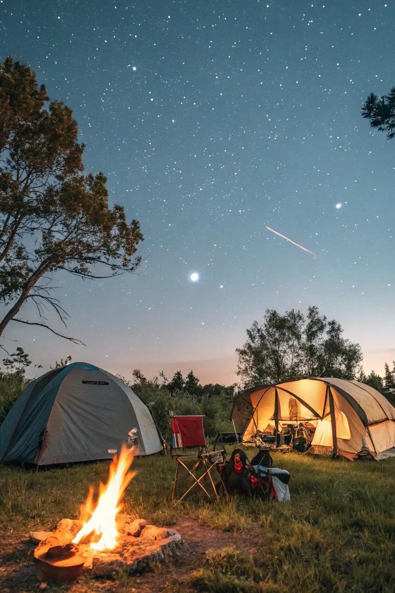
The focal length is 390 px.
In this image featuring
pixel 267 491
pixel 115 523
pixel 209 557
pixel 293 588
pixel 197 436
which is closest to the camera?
pixel 293 588

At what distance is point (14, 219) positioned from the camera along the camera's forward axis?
1325cm

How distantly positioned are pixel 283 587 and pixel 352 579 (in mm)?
601

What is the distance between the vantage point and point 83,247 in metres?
14.5

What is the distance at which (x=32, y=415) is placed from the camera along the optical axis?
8.55m

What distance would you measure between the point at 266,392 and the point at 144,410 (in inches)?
158

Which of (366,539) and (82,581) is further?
(366,539)

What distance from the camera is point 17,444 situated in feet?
27.2

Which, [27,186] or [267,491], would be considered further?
[27,186]

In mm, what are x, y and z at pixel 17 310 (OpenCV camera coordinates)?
(-6414, 530, 13846)

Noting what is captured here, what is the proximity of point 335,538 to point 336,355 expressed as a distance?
103ft

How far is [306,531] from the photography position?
3978 millimetres

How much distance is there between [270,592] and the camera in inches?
111

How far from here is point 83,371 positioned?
913 cm

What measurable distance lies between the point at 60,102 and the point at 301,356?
2592cm

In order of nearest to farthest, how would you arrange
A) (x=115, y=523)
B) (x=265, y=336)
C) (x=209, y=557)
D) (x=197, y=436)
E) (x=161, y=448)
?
(x=209, y=557)
(x=115, y=523)
(x=197, y=436)
(x=161, y=448)
(x=265, y=336)

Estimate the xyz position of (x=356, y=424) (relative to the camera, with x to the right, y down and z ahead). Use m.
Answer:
(3.97, 3.22, 9.76)

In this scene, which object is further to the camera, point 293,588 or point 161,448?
point 161,448

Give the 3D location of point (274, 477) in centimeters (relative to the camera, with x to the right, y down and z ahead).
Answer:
(111, 262, 557)

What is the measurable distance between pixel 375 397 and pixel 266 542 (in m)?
8.19

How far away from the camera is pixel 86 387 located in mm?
8994

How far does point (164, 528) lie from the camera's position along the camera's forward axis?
3.92 metres

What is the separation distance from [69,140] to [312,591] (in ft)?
49.1
